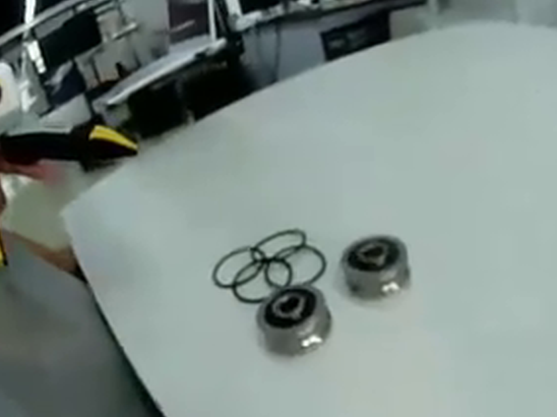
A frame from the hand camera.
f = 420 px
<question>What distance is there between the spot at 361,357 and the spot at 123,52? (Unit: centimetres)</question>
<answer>515.1</answer>
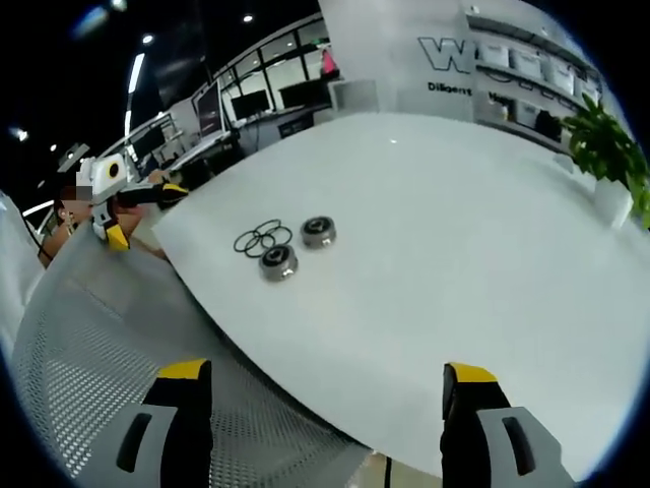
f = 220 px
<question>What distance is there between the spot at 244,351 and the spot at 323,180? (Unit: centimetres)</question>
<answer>32.2</answer>
